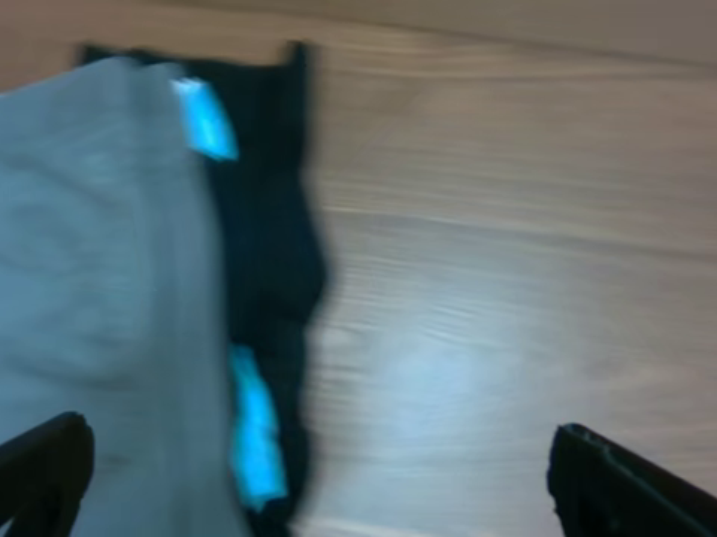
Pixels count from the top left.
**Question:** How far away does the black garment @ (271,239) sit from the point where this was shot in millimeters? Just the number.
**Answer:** 323

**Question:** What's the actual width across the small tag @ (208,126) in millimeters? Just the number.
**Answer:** 31

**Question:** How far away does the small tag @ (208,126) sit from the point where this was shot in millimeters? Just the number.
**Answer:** 345

